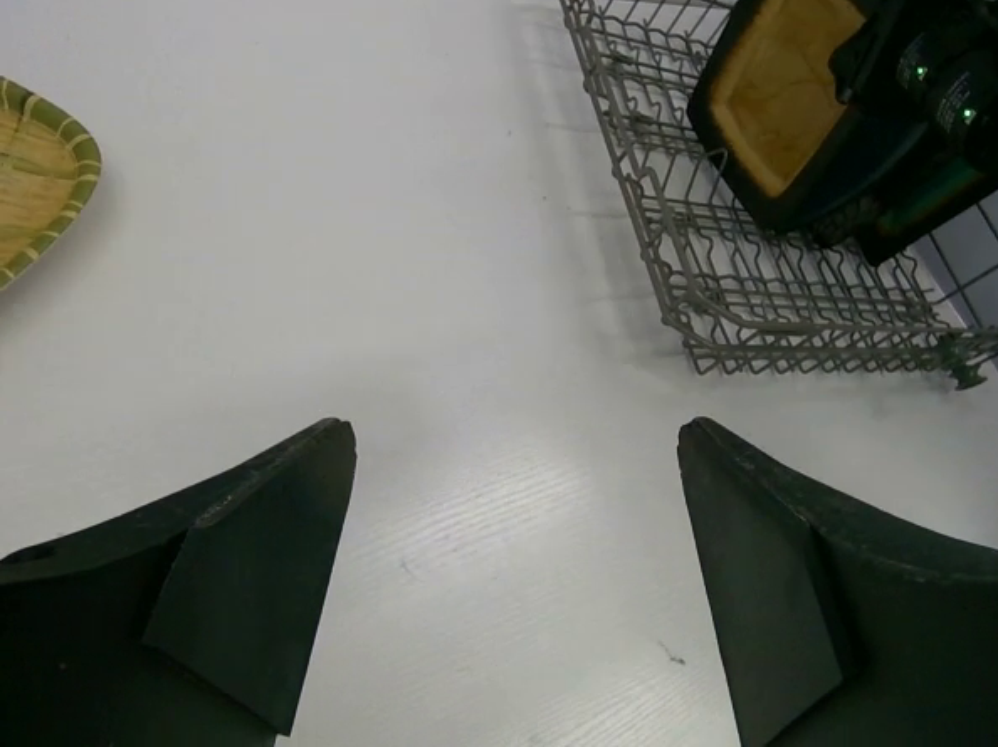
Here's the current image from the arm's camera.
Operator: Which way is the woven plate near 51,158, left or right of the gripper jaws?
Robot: left
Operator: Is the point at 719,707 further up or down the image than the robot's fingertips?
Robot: down
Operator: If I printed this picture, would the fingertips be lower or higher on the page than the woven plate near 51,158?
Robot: lower
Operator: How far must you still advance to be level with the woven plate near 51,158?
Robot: 24.4 centimeters
